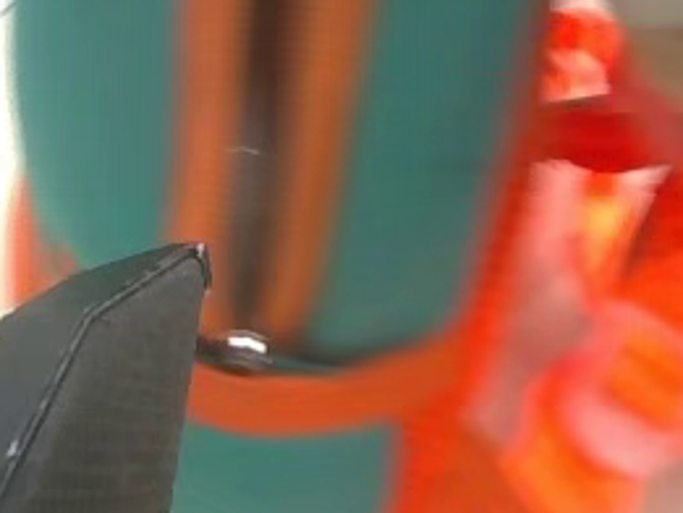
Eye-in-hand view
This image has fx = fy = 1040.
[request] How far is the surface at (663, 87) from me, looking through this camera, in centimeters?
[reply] Estimated at 13.3 cm.
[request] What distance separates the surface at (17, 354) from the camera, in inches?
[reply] The depth is 2.9 in.
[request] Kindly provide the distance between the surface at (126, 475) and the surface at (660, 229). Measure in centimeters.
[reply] I get 15.3 cm.
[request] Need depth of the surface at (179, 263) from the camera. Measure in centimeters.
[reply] The surface at (179, 263) sits about 9.9 cm away.
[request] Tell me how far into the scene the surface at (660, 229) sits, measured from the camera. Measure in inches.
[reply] It's about 8.2 in away.
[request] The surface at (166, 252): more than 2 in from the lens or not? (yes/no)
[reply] yes
